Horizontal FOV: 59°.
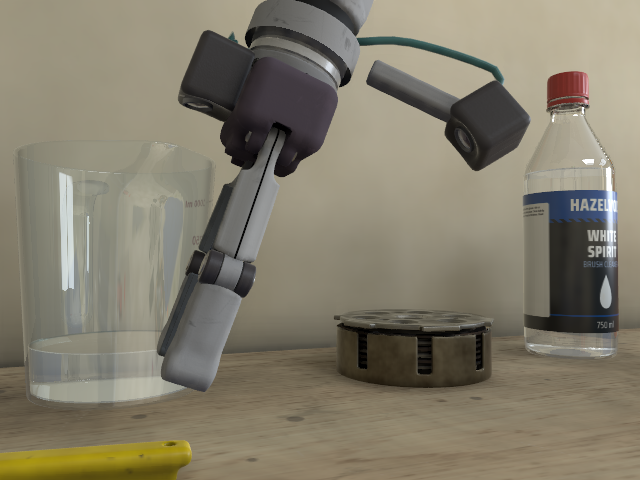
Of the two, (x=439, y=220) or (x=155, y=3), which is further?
(x=439, y=220)

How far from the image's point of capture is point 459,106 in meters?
0.223

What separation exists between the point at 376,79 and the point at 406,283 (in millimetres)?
362

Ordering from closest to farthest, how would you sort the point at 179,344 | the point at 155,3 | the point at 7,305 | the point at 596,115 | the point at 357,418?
the point at 179,344 → the point at 357,418 → the point at 7,305 → the point at 155,3 → the point at 596,115

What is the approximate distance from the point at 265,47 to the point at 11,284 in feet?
1.065

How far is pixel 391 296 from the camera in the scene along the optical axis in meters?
0.560

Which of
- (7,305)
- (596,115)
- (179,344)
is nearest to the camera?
(179,344)

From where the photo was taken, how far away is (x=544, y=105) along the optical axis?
2.107 feet

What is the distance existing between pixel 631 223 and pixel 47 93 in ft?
2.134

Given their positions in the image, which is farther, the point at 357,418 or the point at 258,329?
the point at 258,329

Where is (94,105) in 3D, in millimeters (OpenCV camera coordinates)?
(-183, -109, 459)

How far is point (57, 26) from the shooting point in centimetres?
45.0

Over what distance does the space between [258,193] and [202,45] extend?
0.197 feet

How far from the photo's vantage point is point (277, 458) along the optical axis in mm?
236

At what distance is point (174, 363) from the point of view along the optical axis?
183mm

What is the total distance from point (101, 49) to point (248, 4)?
0.137 meters

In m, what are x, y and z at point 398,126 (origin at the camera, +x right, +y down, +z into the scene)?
(0.079, -0.114, 0.568)

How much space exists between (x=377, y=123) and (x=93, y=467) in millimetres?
433

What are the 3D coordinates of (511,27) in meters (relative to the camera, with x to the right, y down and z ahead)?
(0.212, -0.235, 0.627)

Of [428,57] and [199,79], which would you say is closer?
[199,79]

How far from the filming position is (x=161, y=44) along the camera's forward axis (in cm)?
48.1

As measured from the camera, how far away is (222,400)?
331 millimetres

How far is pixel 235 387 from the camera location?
14.31 inches
